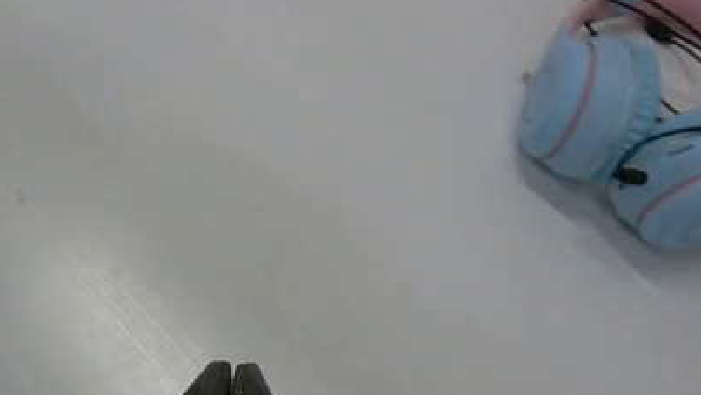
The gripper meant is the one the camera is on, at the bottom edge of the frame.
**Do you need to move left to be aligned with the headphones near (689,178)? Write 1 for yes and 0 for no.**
0

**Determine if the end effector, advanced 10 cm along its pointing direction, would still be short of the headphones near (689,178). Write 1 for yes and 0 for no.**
1

